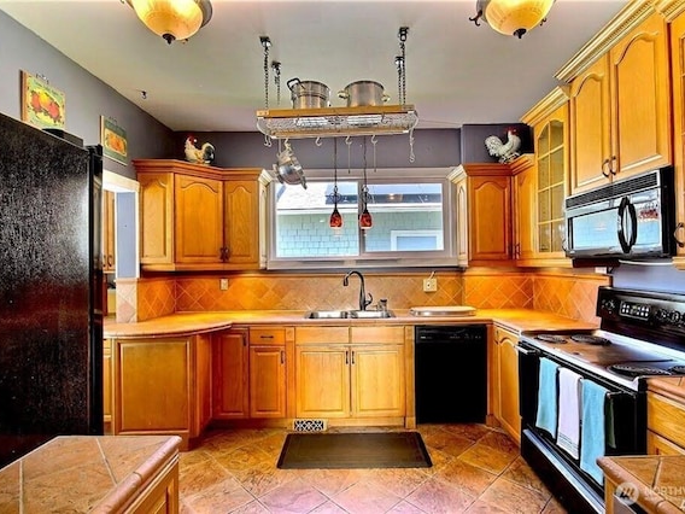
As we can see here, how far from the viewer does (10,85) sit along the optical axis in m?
2.01

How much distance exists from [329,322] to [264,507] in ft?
4.36

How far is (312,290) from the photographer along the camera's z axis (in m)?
3.82

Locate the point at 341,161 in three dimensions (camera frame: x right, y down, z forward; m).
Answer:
(0.00, -0.92, 3.84)

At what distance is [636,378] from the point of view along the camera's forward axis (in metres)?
1.60

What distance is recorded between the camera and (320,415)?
313cm

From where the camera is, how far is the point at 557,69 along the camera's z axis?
104 inches

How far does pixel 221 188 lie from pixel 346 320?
5.23 feet

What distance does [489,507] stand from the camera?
6.98 ft

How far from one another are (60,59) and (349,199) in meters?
2.36

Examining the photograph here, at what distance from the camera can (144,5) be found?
63.5 inches

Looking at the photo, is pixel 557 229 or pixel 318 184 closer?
pixel 557 229

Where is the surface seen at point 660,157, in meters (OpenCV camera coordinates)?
(1.37, -0.43, 1.70)

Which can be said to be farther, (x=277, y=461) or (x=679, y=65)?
(x=277, y=461)

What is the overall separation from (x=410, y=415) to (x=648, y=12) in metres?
2.82

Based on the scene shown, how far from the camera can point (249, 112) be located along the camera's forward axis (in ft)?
11.0

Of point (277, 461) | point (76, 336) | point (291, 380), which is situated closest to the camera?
point (76, 336)

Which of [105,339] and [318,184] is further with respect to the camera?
[318,184]

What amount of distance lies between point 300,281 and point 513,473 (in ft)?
7.48

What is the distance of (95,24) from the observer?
213 centimetres

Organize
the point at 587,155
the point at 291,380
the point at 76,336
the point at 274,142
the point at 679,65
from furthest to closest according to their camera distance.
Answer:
the point at 274,142 → the point at 291,380 → the point at 587,155 → the point at 679,65 → the point at 76,336

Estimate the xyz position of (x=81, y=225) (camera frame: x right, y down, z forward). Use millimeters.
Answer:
(-803, -98, 1243)

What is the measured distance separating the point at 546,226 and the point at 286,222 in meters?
2.27
